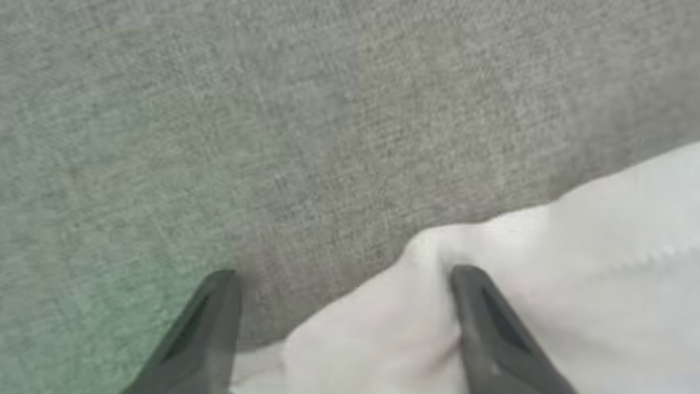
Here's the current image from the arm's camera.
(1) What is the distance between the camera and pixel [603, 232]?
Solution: 10.3cm
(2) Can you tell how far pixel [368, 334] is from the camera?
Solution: 9.8cm
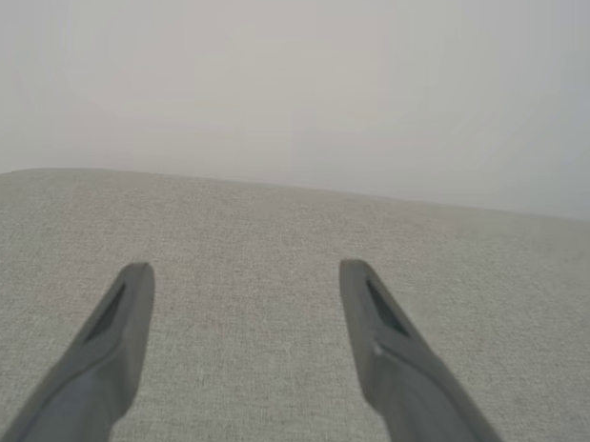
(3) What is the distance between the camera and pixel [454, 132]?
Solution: 66.0cm
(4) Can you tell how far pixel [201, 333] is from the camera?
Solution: 28.6cm
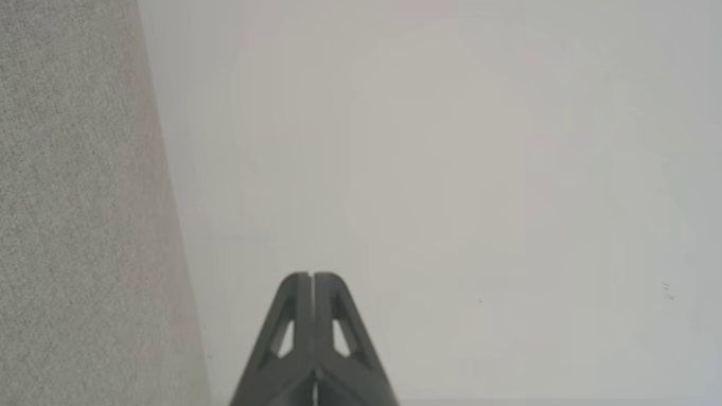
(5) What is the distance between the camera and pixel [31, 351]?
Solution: 21.4cm
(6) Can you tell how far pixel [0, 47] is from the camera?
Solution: 19.5cm
